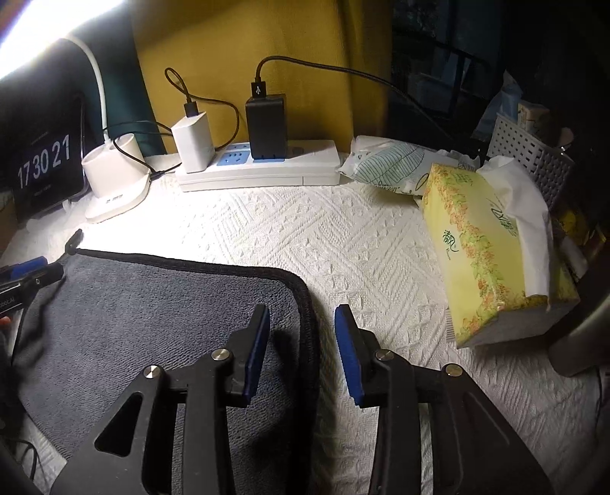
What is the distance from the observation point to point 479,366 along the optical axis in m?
0.112

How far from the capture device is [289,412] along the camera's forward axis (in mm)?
101

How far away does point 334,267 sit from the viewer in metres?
0.175

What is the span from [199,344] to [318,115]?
26.6cm

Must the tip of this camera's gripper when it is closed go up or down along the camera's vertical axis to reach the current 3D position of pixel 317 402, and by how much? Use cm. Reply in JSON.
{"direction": "down", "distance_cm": 4.8}

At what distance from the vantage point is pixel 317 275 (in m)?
0.171

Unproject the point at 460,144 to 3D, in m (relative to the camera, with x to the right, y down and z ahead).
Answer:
(0.229, -0.150, 0.259)

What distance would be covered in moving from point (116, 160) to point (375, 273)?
32.9 centimetres

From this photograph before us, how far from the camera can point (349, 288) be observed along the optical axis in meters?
0.163

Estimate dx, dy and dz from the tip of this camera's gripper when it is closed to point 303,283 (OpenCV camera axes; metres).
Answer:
(0.000, -0.013, 0.026)

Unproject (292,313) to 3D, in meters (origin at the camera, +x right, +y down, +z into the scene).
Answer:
(-0.006, 0.040, 0.140)

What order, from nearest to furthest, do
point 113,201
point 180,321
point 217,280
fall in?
1. point 180,321
2. point 217,280
3. point 113,201

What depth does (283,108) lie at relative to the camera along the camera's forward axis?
0.199 m

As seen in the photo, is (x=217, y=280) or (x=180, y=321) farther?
(x=217, y=280)

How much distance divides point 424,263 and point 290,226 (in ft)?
0.392

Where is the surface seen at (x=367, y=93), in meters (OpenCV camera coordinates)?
(0.077, -0.184, 0.225)

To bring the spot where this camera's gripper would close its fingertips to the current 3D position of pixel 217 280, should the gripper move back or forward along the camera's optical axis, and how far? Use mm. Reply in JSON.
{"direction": "forward", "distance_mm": 29}

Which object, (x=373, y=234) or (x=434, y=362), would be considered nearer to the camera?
(x=434, y=362)

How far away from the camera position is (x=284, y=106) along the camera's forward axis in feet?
0.652

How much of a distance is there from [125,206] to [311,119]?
0.254m

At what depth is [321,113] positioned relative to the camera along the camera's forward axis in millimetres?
248

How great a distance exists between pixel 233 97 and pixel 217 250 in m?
0.193

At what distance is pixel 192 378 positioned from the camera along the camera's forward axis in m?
0.060

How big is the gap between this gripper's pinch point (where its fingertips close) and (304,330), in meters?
0.011

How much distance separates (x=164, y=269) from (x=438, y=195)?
21.5 cm

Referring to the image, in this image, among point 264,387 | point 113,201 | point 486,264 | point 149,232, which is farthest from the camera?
point 113,201

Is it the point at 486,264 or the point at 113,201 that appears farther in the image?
the point at 113,201
